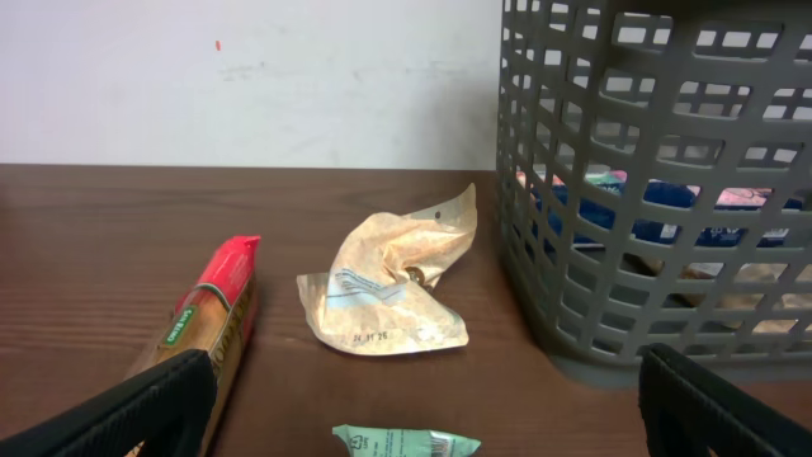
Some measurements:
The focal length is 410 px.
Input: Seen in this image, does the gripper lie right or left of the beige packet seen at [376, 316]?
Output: right
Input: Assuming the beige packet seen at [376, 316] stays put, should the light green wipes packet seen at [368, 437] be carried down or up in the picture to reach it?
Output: up
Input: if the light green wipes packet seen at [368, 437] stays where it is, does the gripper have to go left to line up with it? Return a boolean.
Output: true
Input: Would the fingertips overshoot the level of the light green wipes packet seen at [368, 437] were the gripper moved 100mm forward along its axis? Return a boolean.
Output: true
